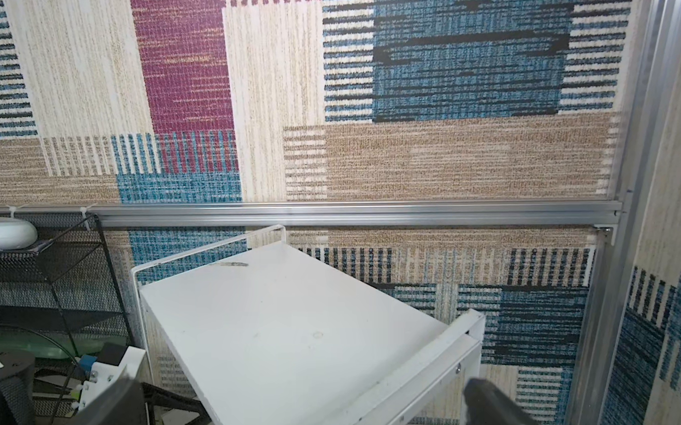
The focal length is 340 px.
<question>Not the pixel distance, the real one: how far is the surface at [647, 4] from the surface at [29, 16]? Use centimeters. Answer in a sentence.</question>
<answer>The surface at [647, 4] and the surface at [29, 16] are 86 cm apart.</answer>
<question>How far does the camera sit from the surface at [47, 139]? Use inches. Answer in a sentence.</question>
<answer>The camera is separated from the surface at [47, 139] by 20 in.</answer>
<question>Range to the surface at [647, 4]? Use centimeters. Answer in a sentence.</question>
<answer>The surface at [647, 4] has a depth from the camera of 48 cm.</answer>
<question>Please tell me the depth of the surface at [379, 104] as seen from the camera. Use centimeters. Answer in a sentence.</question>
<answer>Relative to the camera, the surface at [379, 104] sits at a depth of 51 cm.</answer>
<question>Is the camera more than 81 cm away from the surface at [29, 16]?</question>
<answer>No</answer>
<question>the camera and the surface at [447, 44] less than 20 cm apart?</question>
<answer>No</answer>
